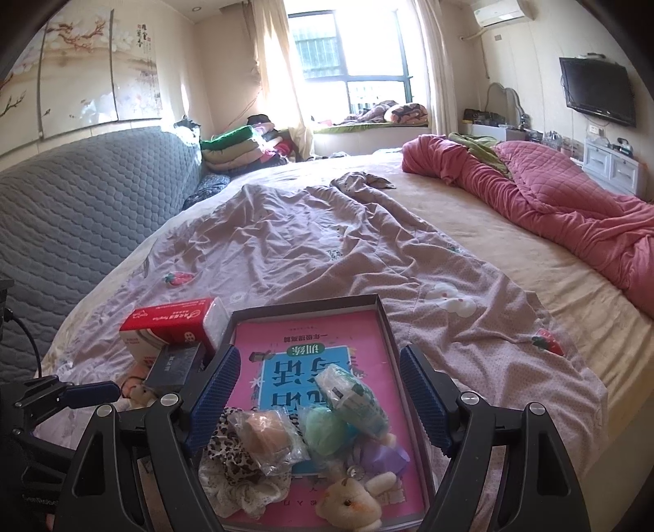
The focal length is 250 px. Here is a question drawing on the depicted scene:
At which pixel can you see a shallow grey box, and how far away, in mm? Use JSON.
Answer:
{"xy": [388, 327], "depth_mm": 312}

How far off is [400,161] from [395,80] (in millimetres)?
2592

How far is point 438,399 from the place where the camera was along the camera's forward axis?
0.07m

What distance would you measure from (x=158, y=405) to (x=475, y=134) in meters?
3.31

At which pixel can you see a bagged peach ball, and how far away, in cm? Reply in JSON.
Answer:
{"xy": [266, 436], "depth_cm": 17.3}

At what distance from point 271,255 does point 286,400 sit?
0.38 metres

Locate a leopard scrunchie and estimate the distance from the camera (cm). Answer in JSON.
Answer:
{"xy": [229, 450], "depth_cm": 18.4}

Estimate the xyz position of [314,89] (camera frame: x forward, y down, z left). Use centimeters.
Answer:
(276.0, -263.9, 11.7)

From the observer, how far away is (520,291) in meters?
0.30

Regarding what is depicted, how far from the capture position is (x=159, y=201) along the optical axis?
3.524ft

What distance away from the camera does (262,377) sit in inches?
11.82

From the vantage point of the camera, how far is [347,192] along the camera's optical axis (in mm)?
787

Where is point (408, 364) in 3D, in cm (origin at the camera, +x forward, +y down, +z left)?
(10.3, 3.8, -3.8)

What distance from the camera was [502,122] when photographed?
6.745 feet

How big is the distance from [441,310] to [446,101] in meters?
3.07

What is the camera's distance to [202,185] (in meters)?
1.48

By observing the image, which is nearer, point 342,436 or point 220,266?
point 342,436

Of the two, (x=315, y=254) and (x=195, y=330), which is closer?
(x=195, y=330)

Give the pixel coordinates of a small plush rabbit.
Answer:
(352,503)

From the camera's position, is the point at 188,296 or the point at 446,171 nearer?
the point at 188,296

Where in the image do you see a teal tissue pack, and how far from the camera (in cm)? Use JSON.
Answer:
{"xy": [356, 399], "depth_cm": 18.0}

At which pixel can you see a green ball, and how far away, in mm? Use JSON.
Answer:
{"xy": [325, 430], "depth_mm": 194}

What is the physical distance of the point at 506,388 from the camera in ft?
0.69
